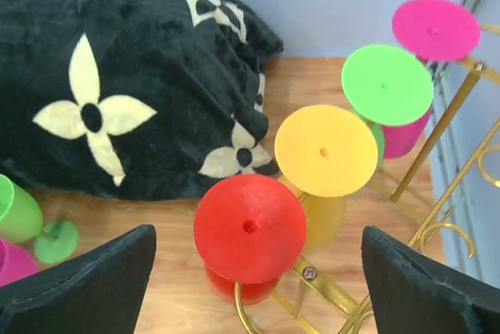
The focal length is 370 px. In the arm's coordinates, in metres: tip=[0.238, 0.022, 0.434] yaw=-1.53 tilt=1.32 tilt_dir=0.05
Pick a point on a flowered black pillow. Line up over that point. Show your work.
Flowered black pillow: at (120, 91)
Going straight down, the gripper lands at: (270, 281)
Gap right in the picture ≈ -0.196 m
Gap up in the picture ≈ 0.260 m
Picture right, in the arm's axes = (cos(yaw), sin(yaw)) = (cos(-1.53), sin(-1.53)) = (0.041, -0.999)
Picture up, in the arm's axes = (-sin(yaw), cos(yaw)) = (0.999, 0.041)
Move = gap right * picture right + gap up * picture up = -0.196 * (0.041, -0.999) + 0.260 * (0.999, 0.041) = (0.252, 0.206) m
New position = tip + move = (0.238, 0.022) + (0.252, 0.206) = (0.490, 0.228) m
Length of the move = sqrt(0.252^2 + 0.206^2) = 0.325 m
Lined up before moving (within 0.02 m)? 0.325 >= 0.02, so no
